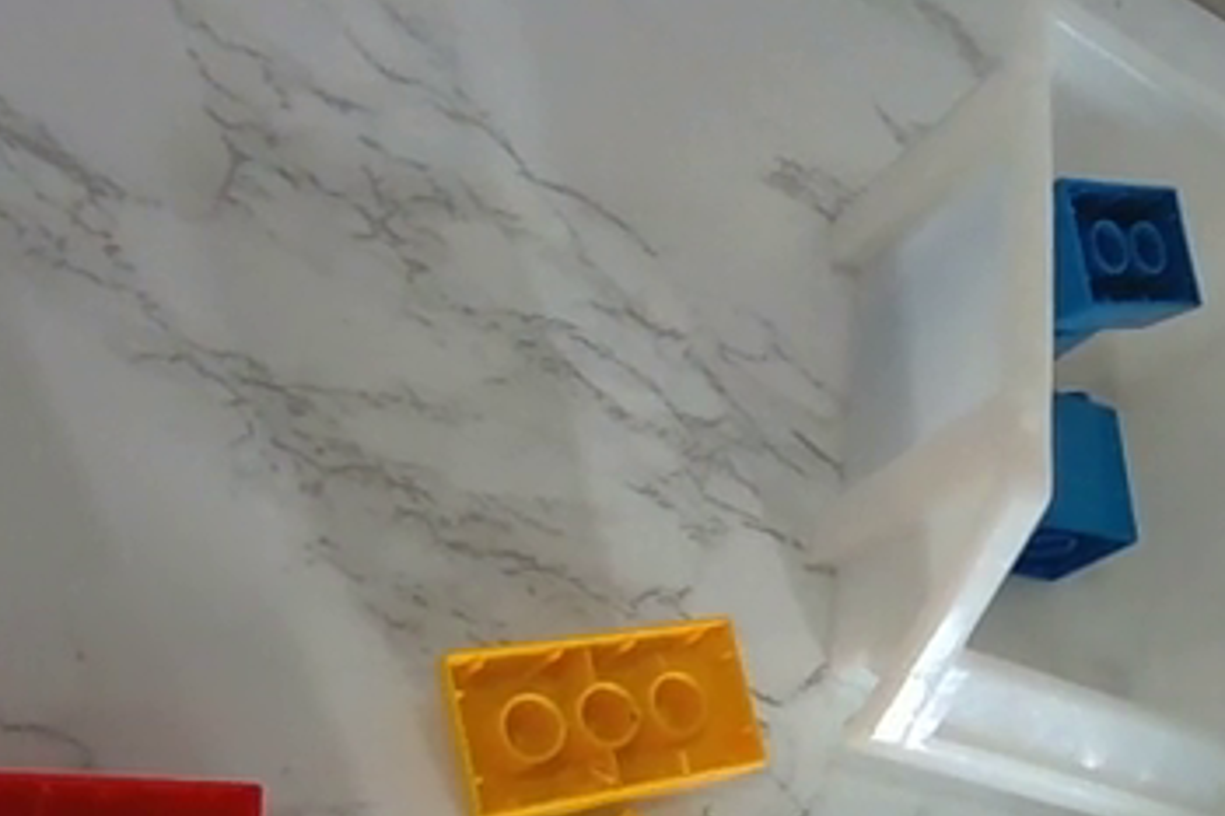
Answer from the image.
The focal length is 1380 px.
Which vertical direction in the frame gets the blue lego seen at column 1083, row 530 over to the yellow lego seen at column 617, row 716?
down
Is the yellow lego seen at column 617, row 716 found to the left or right of the blue lego seen at column 1083, row 530 in this wrist-cam image?
left
Quick one: the yellow lego seen at column 617, row 716 narrower than 2 cm?
no
